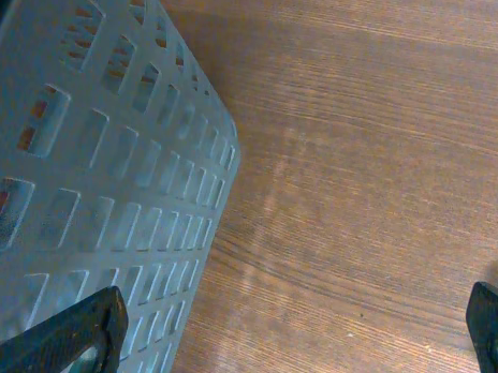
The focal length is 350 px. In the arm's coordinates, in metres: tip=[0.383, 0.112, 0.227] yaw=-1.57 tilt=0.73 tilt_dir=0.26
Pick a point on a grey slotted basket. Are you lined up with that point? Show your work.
Grey slotted basket: at (97, 144)
Spot straight below the gripper: (355, 280)
Offset right in the picture ≈ -0.100 m
Offset up in the picture ≈ 0.063 m
Picture right, in the arm's axes = (cos(yaw), sin(yaw)) = (cos(-1.57), sin(-1.57)) = (0.001, -1.000)
Picture up, in the arm's axes = (-sin(yaw), cos(yaw)) = (1.000, 0.001)
Move = offset right × picture right + offset up × picture up = -0.100 × (0.001, -1.000) + 0.063 × (1.000, 0.001) = (0.063, 0.100) m
Target = tip + move = (0.383, 0.112) + (0.063, 0.100) = (0.446, 0.212) m
Distance to move = √(0.063² + 0.100²) = 0.118 m
Lined up (within 0.02 m)? 0.118 ≥ 0.02, so no
